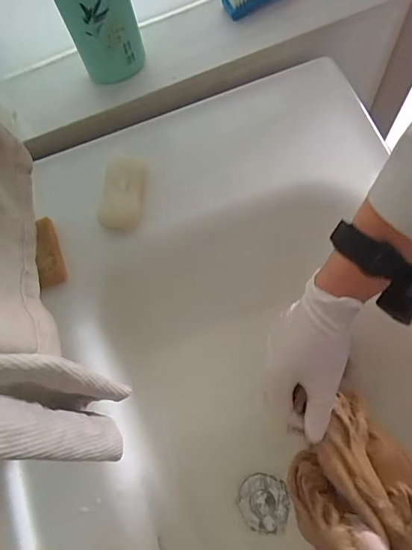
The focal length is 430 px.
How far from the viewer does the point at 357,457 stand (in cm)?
38.3

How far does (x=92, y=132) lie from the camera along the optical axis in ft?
1.72

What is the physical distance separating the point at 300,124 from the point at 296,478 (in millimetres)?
383

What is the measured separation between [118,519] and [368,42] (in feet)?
2.09

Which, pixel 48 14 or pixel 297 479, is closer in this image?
pixel 297 479

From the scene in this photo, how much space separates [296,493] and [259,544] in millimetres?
131

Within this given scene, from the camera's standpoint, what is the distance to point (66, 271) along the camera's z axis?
18.08 inches

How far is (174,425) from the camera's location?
52.5 centimetres

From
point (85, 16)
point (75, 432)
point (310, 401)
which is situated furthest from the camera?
point (85, 16)

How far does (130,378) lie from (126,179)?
0.23 metres

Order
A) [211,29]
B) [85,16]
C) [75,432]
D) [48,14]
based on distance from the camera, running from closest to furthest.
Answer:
1. [75,432]
2. [85,16]
3. [48,14]
4. [211,29]

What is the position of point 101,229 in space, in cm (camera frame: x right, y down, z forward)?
(-11.5, -5.0, 47.0)

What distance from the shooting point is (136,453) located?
0.44 metres

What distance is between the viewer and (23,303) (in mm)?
289

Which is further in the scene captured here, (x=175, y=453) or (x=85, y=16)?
(x=175, y=453)

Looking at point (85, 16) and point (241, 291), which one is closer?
point (85, 16)

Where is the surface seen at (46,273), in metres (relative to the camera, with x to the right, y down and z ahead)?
(-0.168, -0.001, 0.454)

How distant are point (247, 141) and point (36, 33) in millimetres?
280

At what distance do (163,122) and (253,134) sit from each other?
0.11 m

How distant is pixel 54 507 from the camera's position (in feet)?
1.28

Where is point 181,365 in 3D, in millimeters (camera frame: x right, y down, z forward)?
(-30, 113, 538)

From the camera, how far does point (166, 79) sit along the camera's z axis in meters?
0.54

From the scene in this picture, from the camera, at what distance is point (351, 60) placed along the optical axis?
60.0cm
